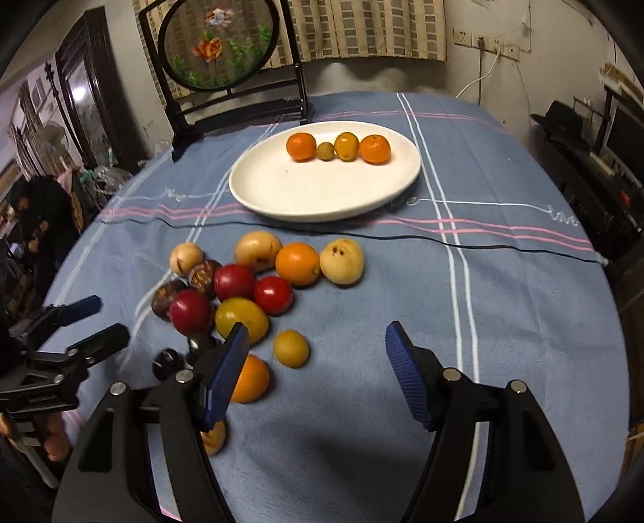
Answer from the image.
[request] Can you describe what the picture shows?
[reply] Black gripper jaws reach over a table with a blue cloth, where a pile of red, orange, yellow and dark fruit sits near a white plate holding a few more orange and yellowish pieces.
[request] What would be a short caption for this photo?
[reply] Fruit on a blue-covered table
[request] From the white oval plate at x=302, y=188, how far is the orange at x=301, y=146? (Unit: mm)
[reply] about 78 mm
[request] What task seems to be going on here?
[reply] A gripper seems to be sorting fruit from a pile onto a plate.
